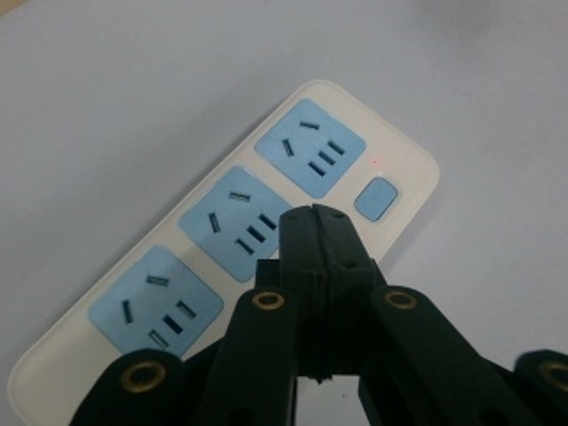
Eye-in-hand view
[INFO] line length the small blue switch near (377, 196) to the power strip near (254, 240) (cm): 5.0
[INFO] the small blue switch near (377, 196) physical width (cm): 1.2
